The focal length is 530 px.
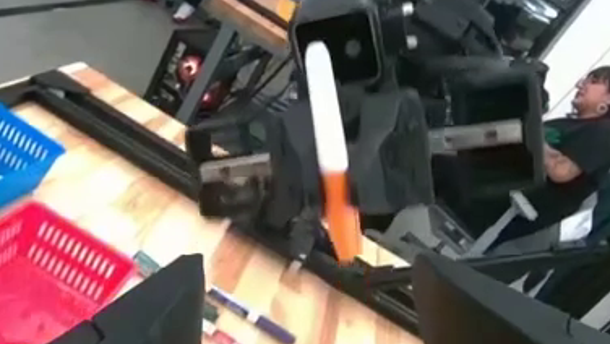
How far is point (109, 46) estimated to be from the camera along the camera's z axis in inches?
123.46

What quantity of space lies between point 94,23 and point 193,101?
1673 mm

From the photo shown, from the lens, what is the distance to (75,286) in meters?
0.466

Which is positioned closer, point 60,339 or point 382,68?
point 60,339

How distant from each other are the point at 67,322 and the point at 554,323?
0.451m

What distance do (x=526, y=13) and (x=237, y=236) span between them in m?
4.500

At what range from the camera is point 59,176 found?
593 mm

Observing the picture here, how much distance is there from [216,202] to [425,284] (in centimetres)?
22.3

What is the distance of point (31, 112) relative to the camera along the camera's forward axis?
0.665 meters

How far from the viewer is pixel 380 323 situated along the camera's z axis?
2.308ft

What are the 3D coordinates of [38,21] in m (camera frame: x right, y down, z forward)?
(-1.532, -0.862, 2.925)

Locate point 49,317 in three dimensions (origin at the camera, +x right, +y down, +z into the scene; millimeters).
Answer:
(-220, 125, 433)

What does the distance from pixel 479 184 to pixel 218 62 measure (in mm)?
1827

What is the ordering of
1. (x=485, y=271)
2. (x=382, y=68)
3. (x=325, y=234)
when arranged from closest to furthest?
1. (x=382, y=68)
2. (x=485, y=271)
3. (x=325, y=234)

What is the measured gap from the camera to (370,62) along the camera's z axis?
0.980 feet

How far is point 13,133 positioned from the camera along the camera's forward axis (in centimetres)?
54.2

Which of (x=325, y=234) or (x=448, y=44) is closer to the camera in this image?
(x=448, y=44)

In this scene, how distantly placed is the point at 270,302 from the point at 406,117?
401 mm

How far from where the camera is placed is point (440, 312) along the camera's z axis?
95mm

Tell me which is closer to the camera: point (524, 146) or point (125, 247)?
point (524, 146)

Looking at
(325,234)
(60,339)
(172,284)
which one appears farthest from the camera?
(325,234)

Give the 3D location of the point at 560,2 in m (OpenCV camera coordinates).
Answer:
(2.042, -1.358, 4.399)

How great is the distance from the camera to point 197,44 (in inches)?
98.92
